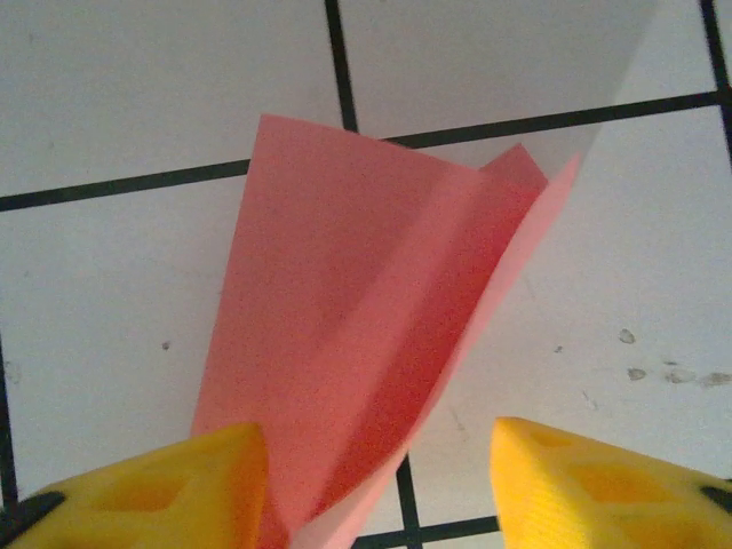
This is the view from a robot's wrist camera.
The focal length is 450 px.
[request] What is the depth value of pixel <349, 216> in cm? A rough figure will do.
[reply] about 12 cm
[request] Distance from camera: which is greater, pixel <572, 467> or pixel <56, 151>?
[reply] pixel <56, 151>
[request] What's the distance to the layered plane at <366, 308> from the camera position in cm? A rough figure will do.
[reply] about 11 cm
